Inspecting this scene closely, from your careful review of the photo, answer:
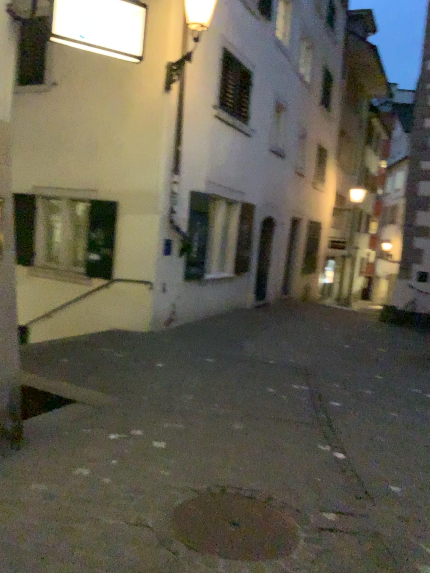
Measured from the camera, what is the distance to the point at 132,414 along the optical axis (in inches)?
171

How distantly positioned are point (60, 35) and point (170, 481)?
3268 mm

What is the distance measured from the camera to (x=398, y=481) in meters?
3.42

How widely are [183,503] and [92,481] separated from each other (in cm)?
59

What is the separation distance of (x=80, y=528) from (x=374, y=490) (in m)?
1.98

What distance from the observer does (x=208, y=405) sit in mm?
4785

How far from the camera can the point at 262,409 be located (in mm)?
4816

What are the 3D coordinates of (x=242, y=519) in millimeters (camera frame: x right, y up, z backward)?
(156, -1342, -2686)

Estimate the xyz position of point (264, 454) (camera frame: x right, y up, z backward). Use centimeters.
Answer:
(39, -135, -371)

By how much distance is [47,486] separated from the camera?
281cm

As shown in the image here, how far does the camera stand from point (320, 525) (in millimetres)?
2730

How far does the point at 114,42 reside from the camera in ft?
12.3

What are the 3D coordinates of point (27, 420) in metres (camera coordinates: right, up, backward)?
(-1.58, -1.18, -4.03)

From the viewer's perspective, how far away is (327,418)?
470cm

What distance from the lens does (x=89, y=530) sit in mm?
2369
